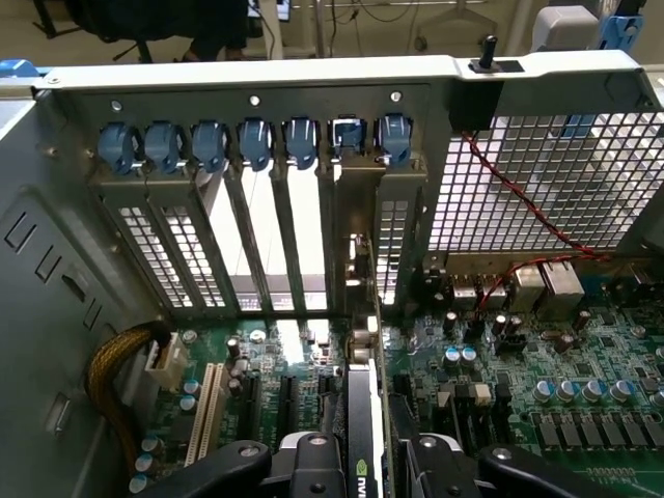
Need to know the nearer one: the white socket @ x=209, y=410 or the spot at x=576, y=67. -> spot at x=576, y=67
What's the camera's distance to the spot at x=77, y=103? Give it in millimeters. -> 165
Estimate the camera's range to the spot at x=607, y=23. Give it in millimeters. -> 277
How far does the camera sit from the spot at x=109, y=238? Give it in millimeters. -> 198
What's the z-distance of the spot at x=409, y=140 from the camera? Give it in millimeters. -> 175
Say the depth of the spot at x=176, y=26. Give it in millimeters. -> 1829
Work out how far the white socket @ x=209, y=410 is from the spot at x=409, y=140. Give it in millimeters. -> 165
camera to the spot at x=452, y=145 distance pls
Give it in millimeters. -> 185
